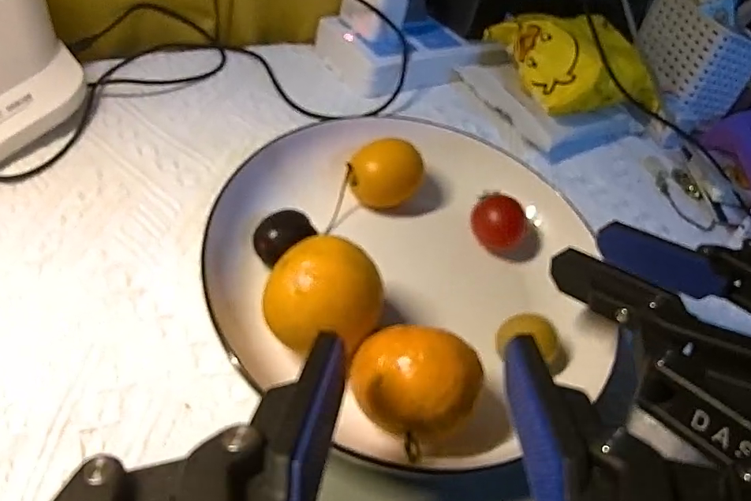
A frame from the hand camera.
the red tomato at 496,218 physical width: 2.7cm
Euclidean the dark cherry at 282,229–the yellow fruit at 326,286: 4.4cm
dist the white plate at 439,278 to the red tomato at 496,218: 3.8cm
